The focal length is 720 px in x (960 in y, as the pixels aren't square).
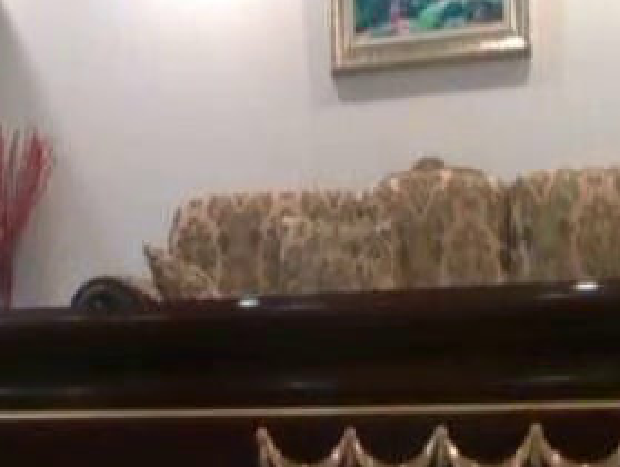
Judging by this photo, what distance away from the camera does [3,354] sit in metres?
0.951

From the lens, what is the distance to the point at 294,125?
3078mm

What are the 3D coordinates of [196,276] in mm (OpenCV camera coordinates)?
(-374, 105, 2322)

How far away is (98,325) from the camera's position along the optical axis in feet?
3.022

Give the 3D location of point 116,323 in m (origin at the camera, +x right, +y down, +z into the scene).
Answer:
(-0.254, 0.088, 0.917)

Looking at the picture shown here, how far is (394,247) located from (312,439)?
5.769 feet

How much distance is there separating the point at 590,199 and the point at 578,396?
1855 millimetres

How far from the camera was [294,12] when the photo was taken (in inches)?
123.14

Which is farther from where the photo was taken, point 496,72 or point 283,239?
point 496,72

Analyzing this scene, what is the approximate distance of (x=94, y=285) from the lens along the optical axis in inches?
84.48

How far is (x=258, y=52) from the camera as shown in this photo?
3.131 metres

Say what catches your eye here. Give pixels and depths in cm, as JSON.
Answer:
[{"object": "table", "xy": [410, 390], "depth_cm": 88.4}]

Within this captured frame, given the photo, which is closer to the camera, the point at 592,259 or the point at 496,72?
the point at 592,259

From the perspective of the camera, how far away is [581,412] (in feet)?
2.795

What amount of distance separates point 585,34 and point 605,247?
0.762 metres

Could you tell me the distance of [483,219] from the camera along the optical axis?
8.707 ft

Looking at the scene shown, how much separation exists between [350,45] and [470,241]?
85.7cm

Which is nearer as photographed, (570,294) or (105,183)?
(570,294)
